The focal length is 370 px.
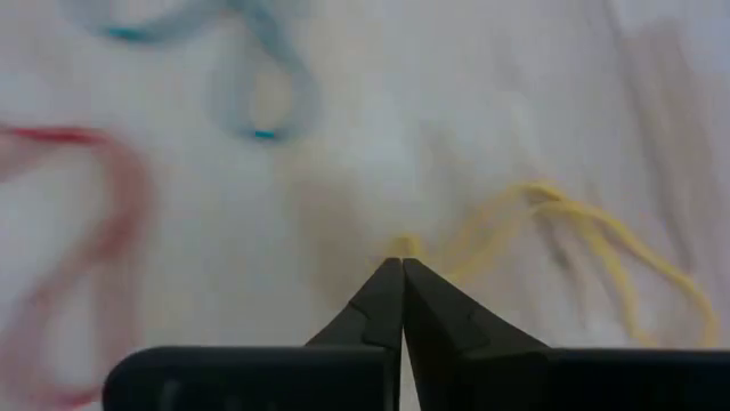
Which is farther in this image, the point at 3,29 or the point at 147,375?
the point at 3,29

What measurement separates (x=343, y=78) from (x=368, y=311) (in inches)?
3.26

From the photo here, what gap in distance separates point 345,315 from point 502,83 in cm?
10.3

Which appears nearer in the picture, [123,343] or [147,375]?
[147,375]

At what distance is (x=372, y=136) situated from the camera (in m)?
0.125

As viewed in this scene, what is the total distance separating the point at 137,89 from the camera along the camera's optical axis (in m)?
0.116

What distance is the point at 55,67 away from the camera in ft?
0.371

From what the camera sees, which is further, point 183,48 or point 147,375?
point 183,48

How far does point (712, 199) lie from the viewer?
0.461 ft

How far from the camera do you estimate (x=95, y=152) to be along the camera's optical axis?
0.114 metres

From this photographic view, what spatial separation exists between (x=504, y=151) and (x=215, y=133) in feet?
0.323

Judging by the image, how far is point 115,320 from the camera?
11.4 centimetres

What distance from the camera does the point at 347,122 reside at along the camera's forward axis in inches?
4.87

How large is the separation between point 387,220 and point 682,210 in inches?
4.49

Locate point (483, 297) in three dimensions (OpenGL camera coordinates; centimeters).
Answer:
(4.1, -3.1, -12.9)

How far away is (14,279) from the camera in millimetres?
111

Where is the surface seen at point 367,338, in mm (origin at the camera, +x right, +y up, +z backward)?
(0, -22, -61)
